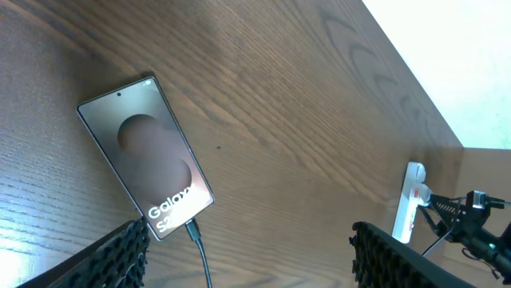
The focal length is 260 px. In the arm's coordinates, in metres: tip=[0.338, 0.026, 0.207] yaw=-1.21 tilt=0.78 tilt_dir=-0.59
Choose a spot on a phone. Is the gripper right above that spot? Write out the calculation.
Phone: pixel (128, 118)
Going straight down, the gripper lands at: (125, 171)
Offset right in the image: about 0.004 m
Offset up in the image: about 0.052 m
Image right, in the arm's axes = (cos(yaw), sin(yaw)) = (cos(-1.21), sin(-1.21)) = (0.353, -0.936)
Image up, in the arm's axes = (-sin(yaw), cos(yaw)) = (0.936, 0.353)
Move = offset right * image right + offset up * image up = 0.004 * (0.353, -0.936) + 0.052 * (0.936, 0.353) = (0.050, 0.015) m
Goal = tip + move = (0.338, 0.026) + (0.050, 0.015) = (0.388, 0.041) m
Distance to move = sqrt(0.050^2 + 0.015^2) = 0.052 m
Lined up (within 0.02 m)? 0.052 >= 0.02, so no
